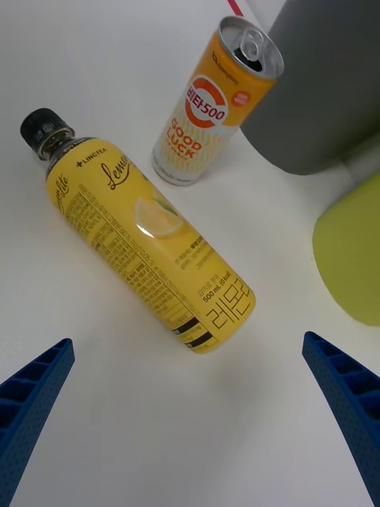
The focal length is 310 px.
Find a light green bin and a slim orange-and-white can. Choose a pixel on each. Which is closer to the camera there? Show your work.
Light green bin: pixel (351, 253), depth ~ 31.0 cm
Slim orange-and-white can: pixel (214, 104), depth ~ 21.7 cm
Compare the depths: 21.7 < 31.0
Closer: slim orange-and-white can
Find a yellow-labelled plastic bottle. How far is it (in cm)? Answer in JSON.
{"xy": [142, 238], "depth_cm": 20.0}
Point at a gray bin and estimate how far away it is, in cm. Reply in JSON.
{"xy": [324, 88], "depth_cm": 29.1}
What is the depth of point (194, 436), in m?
0.23
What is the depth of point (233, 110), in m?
0.22
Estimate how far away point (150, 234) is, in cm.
20.0
